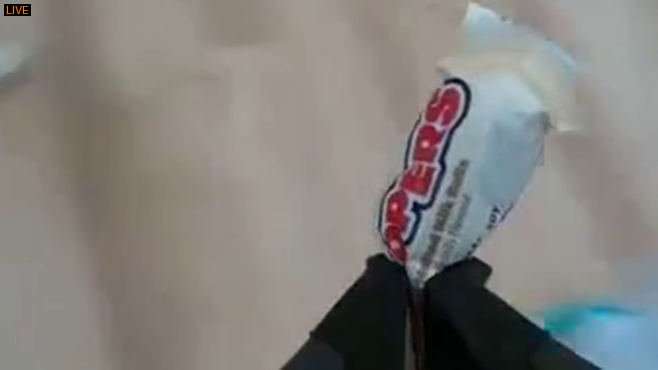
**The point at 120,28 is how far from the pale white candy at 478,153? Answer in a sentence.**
I get 218 mm.

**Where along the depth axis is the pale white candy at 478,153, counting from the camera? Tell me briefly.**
Estimated at 98 mm.

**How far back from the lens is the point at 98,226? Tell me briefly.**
241 mm or so.

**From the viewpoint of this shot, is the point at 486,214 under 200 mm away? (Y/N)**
Y

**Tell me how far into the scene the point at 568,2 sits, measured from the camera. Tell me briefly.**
Maybe 327 mm.

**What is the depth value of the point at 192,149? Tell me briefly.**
259 mm, roughly.

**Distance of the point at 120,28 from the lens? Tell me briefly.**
274 mm, roughly.

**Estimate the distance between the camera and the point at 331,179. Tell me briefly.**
265 mm from the camera.

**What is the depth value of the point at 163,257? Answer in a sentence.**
It's about 241 mm away.

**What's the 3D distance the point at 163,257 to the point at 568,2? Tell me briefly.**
Close to 240 mm.

